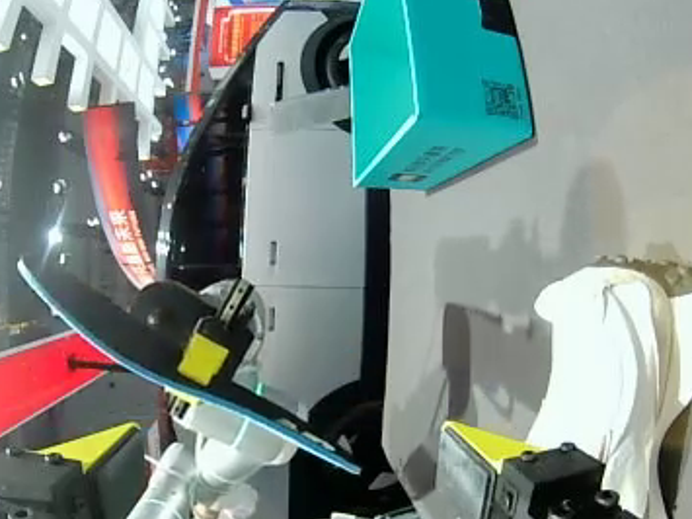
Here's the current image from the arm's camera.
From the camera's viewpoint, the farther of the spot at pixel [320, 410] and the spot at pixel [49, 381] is the spot at pixel [49, 381].
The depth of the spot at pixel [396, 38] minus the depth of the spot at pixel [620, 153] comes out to 0.42 m.
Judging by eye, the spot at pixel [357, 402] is 2.71 m from the camera.
